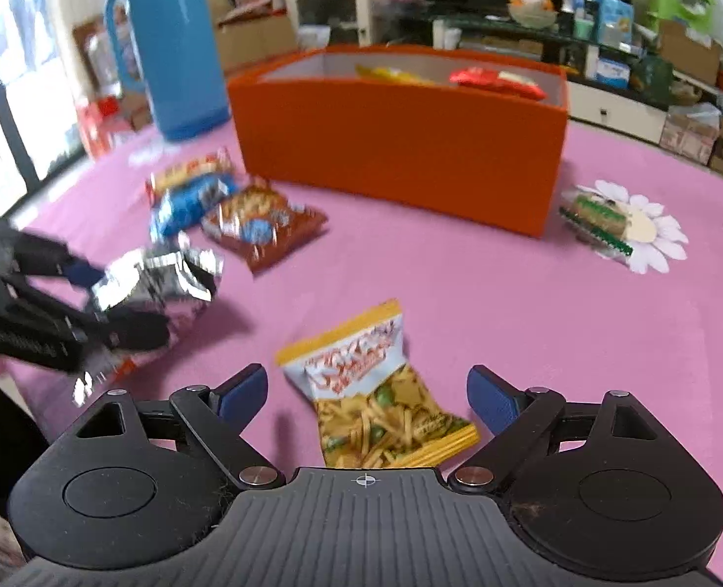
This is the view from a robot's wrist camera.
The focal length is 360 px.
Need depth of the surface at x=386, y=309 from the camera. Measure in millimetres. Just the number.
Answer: 187
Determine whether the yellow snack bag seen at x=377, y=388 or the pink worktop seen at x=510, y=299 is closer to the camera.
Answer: yellow snack bag
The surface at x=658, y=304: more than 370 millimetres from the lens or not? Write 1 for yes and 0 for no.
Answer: 0
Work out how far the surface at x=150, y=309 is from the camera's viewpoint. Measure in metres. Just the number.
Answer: 0.176
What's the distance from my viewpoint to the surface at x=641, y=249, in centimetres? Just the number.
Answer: 23.5
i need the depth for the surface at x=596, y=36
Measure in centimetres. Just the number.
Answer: 96.8
